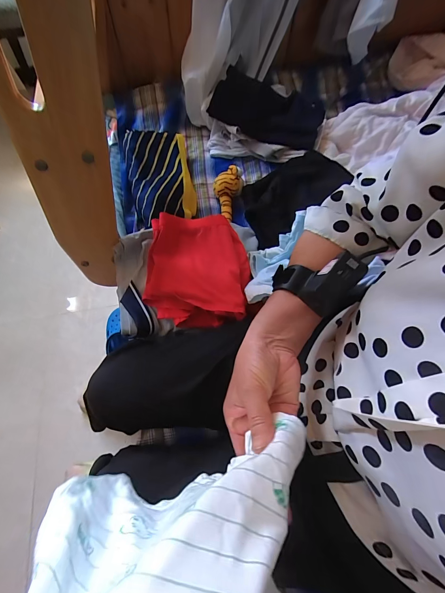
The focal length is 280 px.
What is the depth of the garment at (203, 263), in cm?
50.4
